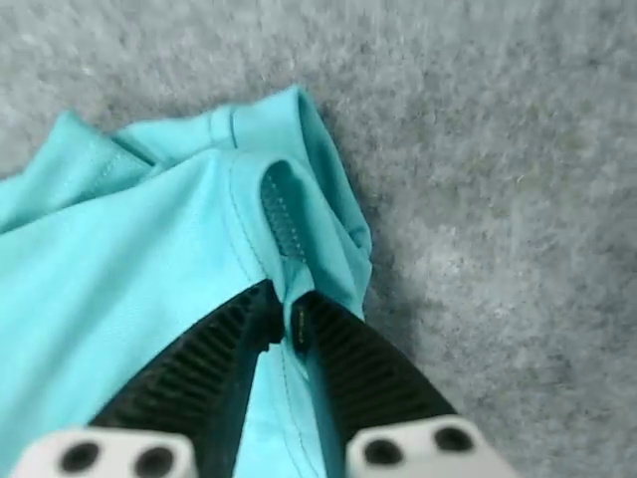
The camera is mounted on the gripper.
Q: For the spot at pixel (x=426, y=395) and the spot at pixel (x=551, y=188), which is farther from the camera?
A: The spot at pixel (x=551, y=188) is deeper.
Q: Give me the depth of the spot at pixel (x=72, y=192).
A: 143 mm from the camera.
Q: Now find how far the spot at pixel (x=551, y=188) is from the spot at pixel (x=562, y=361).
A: ~63 mm
